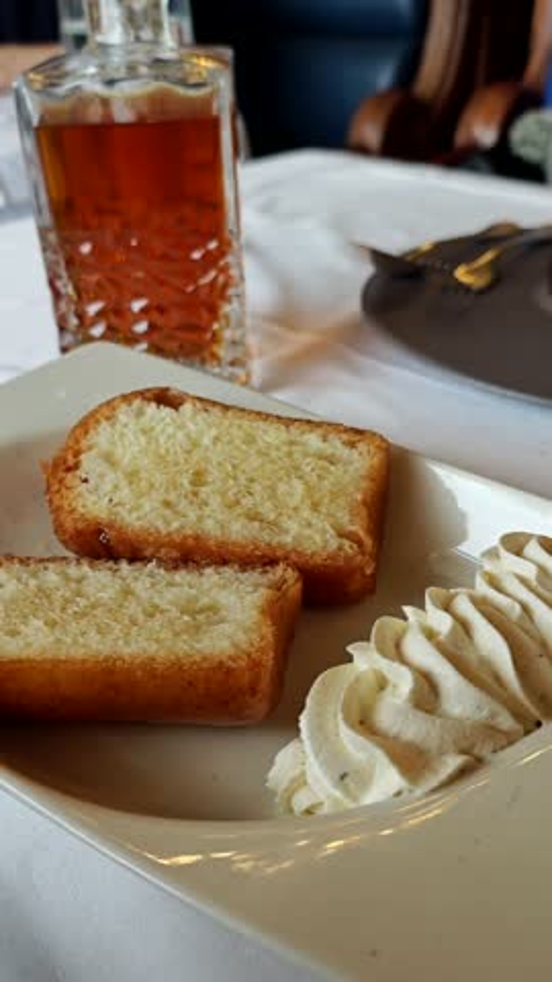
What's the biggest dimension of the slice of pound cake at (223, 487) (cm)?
9.5 cm
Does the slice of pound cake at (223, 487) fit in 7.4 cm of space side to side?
yes
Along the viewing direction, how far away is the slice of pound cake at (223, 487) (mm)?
475 mm
